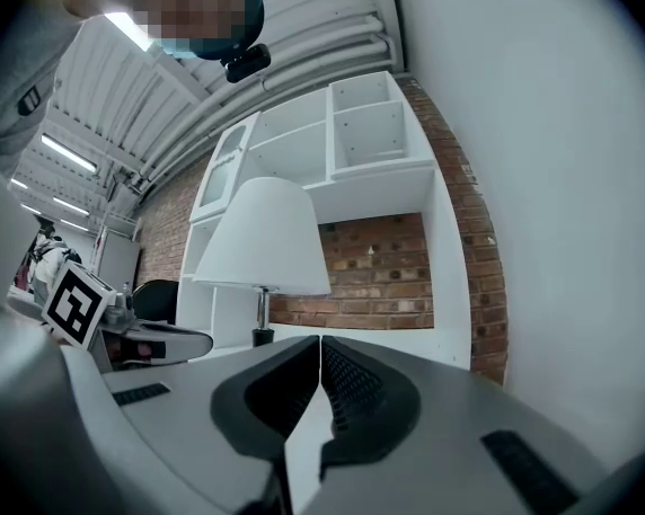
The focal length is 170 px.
* **range the point at (241, 106) to the point at (277, 304) (centimeters):** 173.3
* **can see the lamp:** Yes.
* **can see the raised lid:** No.
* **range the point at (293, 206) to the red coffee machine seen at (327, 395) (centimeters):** No red coffee machine visible.
* **further back: the point at (194, 287) or the point at (266, 184):** point at (194, 287)
